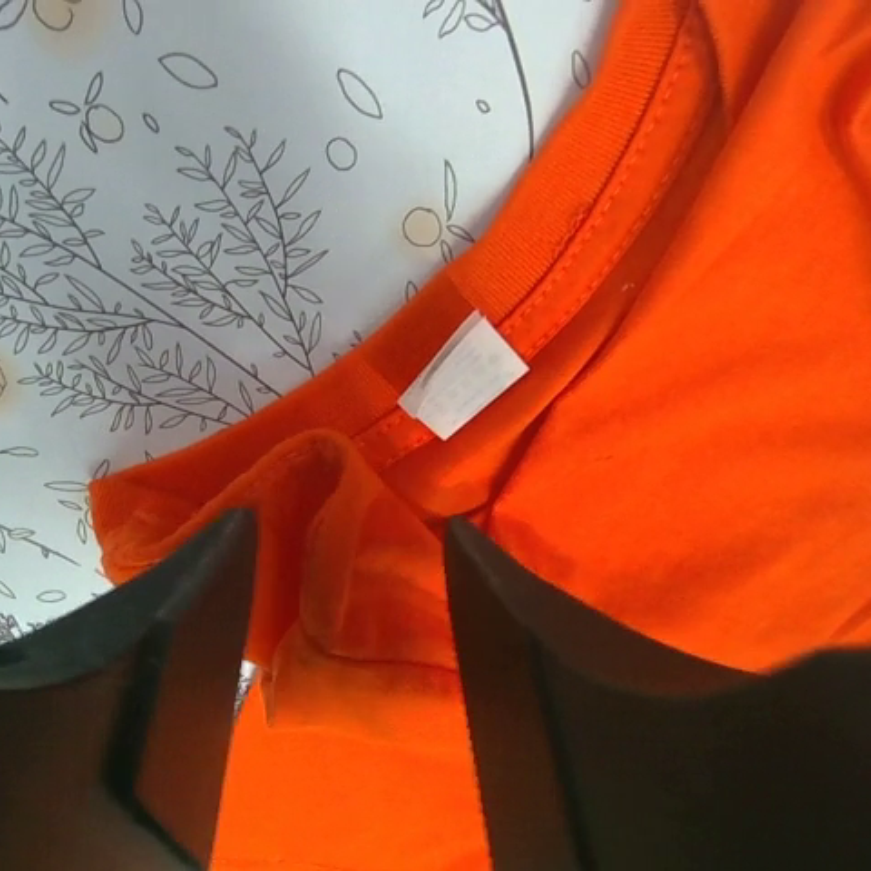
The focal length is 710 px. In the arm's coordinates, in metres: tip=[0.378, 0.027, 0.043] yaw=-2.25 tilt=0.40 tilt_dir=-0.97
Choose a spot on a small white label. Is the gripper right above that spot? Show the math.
Small white label: pixel (476, 367)
Going straight down, the gripper lands at: (343, 522)
Offset right in the image ~ 0.031 m
Offset up in the image ~ 0.027 m
Image right, in the arm's axes = (cos(yaw), sin(yaw)) = (cos(-2.25), sin(-2.25)) = (-0.628, -0.778)
Image up, in the arm's axes = (-sin(yaw), cos(yaw)) = (0.778, -0.628)
Move = offset right * image right + offset up * image up = 0.031 * (-0.628, -0.778) + 0.027 * (0.778, -0.628) = (0.002, -0.041) m
New position = tip + move = (0.378, 0.027) + (0.002, -0.041) = (0.380, -0.014) m
Distance to move = sqrt(0.002**2 + (-0.041)**2) = 0.041 m
Lined up (within 0.02 m)? 0.041 >= 0.02, so no
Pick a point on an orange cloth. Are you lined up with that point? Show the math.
Orange cloth: pixel (710, 271)
Going straight down, the gripper lands at: (343, 522)
Offset right in the image ~ 0.080 m
Offset up in the image ~ 0.047 m
Image right, in the arm's axes = (cos(yaw), sin(yaw)) = (cos(-2.25), sin(-2.25)) = (-0.628, -0.778)
Image up, in the arm's axes = (-sin(yaw), cos(yaw)) = (0.778, -0.628)
Move = offset right * image right + offset up * image up = 0.080 * (-0.628, -0.778) + 0.047 * (0.778, -0.628) = (-0.014, -0.092) m
New position = tip + move = (0.378, 0.027) + (-0.014, -0.092) = (0.364, -0.065) m
Distance to move = sqrt((-0.014)**2 + (-0.092)**2) = 0.093 m
Lined up (within 0.02 m)? 0.093 >= 0.02, so no
